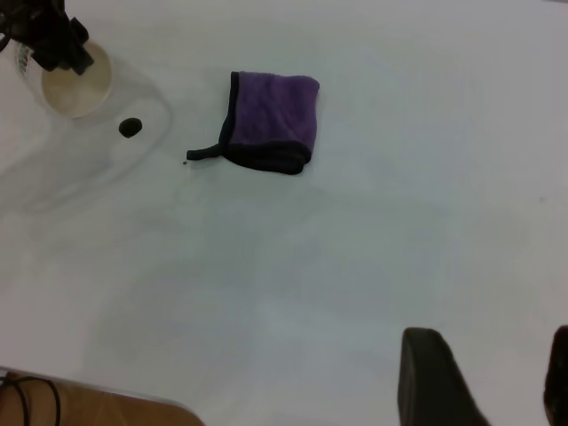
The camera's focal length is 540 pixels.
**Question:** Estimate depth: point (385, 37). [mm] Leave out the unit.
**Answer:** 664

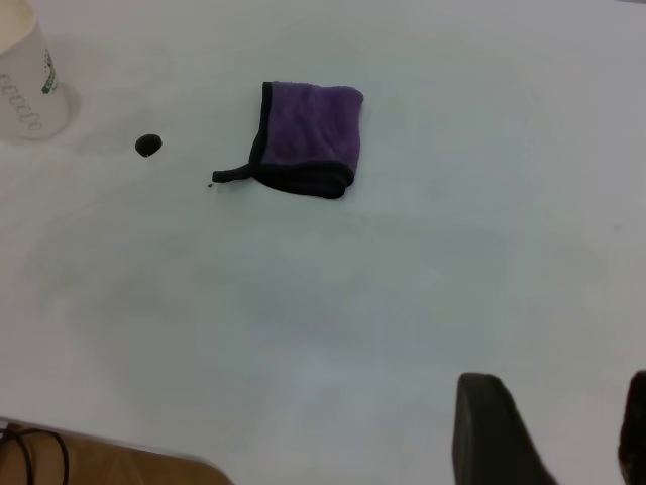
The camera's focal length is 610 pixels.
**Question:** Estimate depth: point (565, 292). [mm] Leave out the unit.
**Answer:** 510

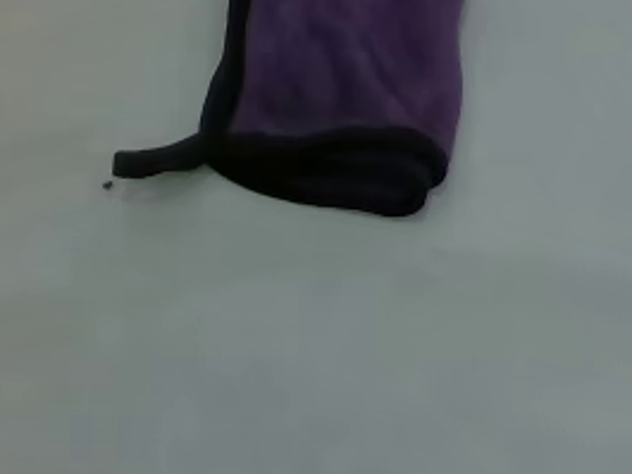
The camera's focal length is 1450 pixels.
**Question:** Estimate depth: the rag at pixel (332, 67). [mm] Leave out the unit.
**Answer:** 588

